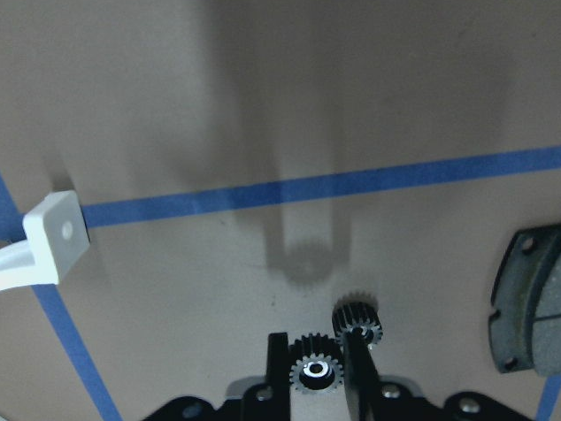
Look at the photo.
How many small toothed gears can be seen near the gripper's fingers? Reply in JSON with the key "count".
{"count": 2}
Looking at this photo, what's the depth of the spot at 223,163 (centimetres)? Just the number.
15.1
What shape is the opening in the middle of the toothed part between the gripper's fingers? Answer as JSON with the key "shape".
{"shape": "round"}
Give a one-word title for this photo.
Gears
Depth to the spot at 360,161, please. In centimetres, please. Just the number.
15.4
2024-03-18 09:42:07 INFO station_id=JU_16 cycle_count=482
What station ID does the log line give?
JU_16
